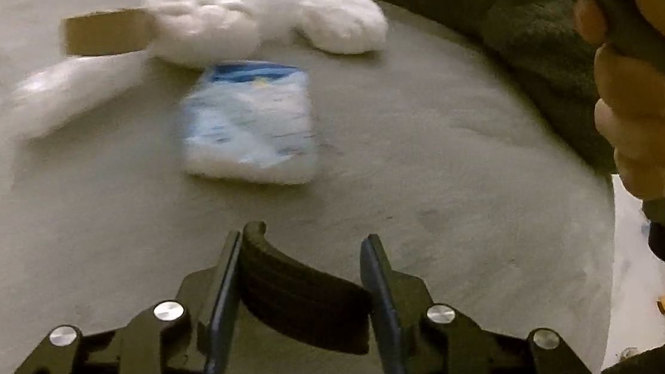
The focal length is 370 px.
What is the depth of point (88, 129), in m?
0.15
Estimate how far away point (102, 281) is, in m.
0.11
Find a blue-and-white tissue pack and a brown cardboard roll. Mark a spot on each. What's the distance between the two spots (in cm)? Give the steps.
Blue-and-white tissue pack: pixel (252, 131), depth: about 15.3 cm
Brown cardboard roll: pixel (106, 36), depth: about 13.9 cm
Difference across the image: about 7.8 cm
Depth difference = 15.3 - 13.9 = 1.4 cm
Distance = sqrt(difference across the image^2 + depth difference^2) = sqrt(7.8^2 + 1.4^2) = 7.9 cm
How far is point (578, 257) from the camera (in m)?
0.16
